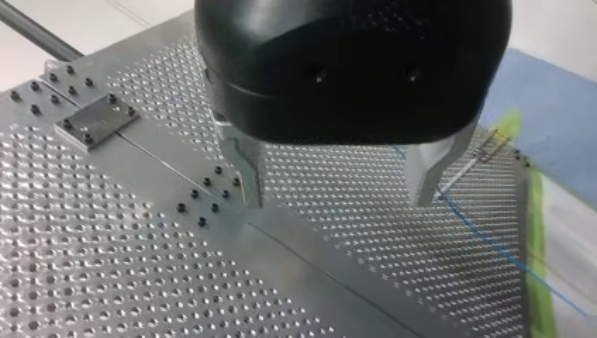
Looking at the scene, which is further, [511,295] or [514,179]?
[514,179]

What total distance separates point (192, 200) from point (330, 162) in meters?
0.268

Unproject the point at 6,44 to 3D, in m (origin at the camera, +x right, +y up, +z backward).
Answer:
(-0.422, 0.196, -0.606)

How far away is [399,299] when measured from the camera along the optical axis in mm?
592

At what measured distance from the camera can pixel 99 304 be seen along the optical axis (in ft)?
1.350

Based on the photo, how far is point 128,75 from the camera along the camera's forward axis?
0.644m

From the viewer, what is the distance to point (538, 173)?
43.03 inches

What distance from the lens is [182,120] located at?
0.634 meters

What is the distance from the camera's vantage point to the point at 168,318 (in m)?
0.435

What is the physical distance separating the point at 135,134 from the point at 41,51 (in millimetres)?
215

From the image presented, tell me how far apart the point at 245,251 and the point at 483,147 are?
70.5 cm

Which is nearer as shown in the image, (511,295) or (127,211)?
(127,211)

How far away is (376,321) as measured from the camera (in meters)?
0.549

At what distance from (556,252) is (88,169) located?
2.848 feet

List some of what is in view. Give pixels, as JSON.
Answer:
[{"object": "thin blue cable", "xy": [493, 244]}]

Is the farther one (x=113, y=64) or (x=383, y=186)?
(x=383, y=186)

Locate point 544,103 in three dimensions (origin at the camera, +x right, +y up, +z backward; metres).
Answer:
(0.756, 0.248, -1.349)

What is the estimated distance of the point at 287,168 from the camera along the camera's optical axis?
0.671 m
